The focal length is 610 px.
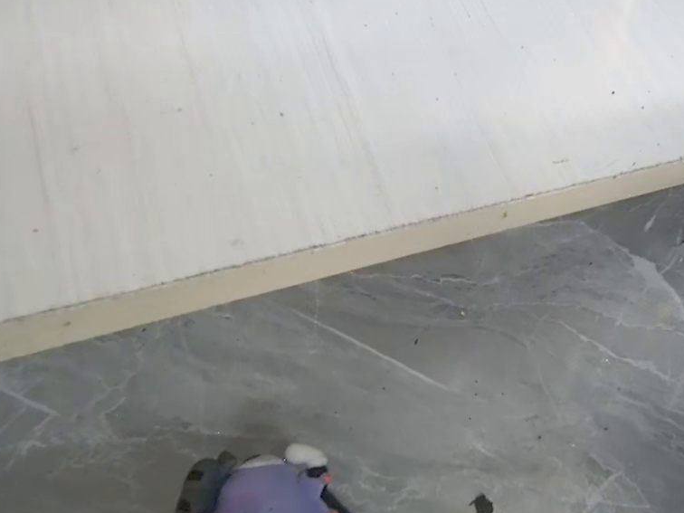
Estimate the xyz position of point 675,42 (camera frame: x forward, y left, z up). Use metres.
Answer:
(0.229, -0.135, 0.083)

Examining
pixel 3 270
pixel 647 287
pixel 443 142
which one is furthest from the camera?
pixel 647 287

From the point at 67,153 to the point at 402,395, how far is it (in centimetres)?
12.1

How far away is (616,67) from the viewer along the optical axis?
0.221m

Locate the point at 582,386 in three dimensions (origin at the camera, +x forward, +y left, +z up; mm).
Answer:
(223, -94, -48)

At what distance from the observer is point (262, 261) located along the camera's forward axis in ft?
0.581

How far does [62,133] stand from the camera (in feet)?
0.648

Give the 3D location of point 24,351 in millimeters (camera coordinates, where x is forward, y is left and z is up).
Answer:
(177, 74, -23)

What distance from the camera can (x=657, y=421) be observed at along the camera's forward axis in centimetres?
21.5

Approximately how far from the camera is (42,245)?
179 millimetres

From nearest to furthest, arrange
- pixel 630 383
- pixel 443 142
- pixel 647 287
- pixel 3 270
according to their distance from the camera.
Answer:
pixel 3 270
pixel 443 142
pixel 630 383
pixel 647 287

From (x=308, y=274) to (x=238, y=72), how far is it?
6.7 centimetres

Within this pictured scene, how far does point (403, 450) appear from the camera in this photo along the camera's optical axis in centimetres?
21.3

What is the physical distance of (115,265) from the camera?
17.6 centimetres

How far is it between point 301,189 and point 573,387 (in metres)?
0.124

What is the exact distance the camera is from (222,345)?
23.6 centimetres

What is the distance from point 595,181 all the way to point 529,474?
10.1 cm

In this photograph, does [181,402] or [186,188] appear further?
[181,402]

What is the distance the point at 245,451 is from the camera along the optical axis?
0.216m

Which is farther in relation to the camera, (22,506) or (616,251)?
(616,251)

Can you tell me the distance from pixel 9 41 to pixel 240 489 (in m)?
0.138

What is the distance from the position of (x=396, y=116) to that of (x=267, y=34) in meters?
0.050

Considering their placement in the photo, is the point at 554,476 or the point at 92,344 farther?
the point at 92,344
